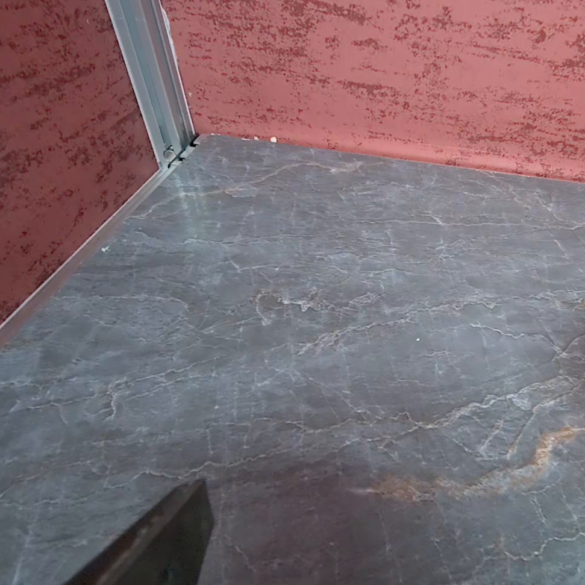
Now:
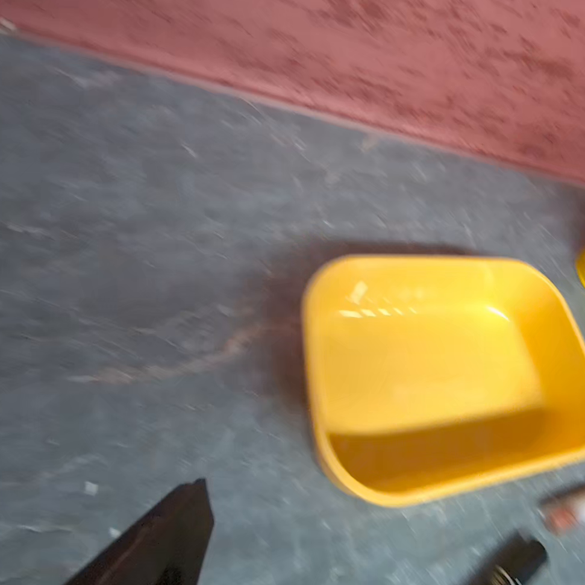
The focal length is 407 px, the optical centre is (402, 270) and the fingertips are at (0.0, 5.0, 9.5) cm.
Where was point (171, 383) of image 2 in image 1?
[474, 508]
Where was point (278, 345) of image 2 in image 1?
out of view
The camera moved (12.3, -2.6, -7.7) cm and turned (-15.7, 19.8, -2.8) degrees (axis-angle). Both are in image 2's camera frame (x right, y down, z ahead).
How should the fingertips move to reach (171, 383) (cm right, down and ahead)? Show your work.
Match in image 1: (474, 508)
Lens distortion: small
Corrected for the turn = (474, 508) rotated by (15.7, -19.8, 2.8) degrees = (323, 376)
Disparity in x = 323 - 171 = 152 px
Pixels from centre = 323 - 402 = -79 px
Depth = (focal length × move right - pixels from centre × move ahead) / disparity = (407 × 12.3 - (-79) × (-7.7)) / 152 = (5006.1 - 608.3) / 152 = 4397.8 / 152 = 28.9 cm
Right of the camera ≈ -16.4 cm
Down from the camera ≈ 7.5 cm
From the fingertips = (right, down, depth) - fingertips = (-16.4, 7.5, 28.9) - (0.0, 5.0, 9.5) = (-16.4, 2.5, 19.4) cm
Between the fingers? no
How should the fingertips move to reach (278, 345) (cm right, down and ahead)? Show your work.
Match in image 1: out of view, so can't triangulate
Depth by eye ≈ 32.8 cm
Right of the camera ≈ -10.0 cm
Down from the camera ≈ 5.6 cm
From the fingertips = (right, down, depth) - fingertips = (-10.0, 5.6, 32.8) - (0.0, 5.0, 9.5) = (-10.0, 0.6, 23.3) cm
Between the fingers? no
